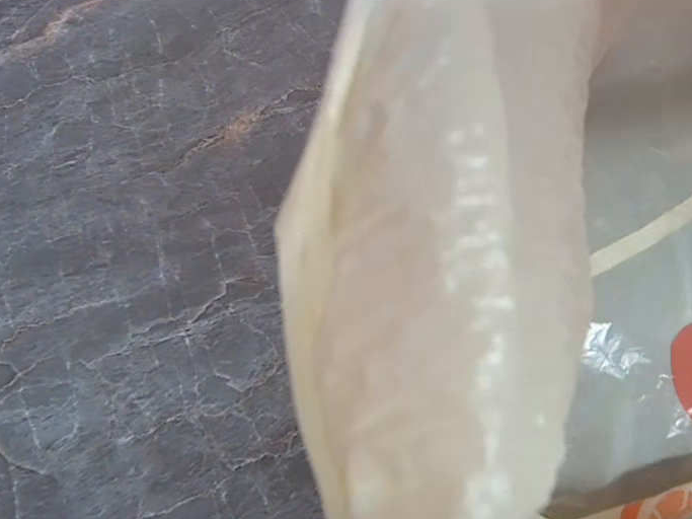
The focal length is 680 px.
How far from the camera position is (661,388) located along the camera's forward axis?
241 millimetres

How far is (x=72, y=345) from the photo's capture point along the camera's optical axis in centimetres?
27.2

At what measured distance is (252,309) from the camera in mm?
272

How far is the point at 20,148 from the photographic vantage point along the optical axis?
0.315 m

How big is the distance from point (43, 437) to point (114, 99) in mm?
142

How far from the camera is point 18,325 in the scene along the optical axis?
277 mm

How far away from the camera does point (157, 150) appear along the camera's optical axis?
0.309 meters

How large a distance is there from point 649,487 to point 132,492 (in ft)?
0.572

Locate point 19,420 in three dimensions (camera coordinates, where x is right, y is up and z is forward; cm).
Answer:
(-11.2, -5.1, 26.2)

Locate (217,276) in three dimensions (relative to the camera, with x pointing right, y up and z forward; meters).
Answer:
(-0.049, -0.005, 0.280)

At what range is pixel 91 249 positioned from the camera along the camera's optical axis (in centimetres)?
28.9

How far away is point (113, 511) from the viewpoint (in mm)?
245

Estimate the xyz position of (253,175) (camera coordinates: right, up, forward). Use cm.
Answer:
(-3.8, 3.5, 29.9)

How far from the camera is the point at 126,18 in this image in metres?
0.347
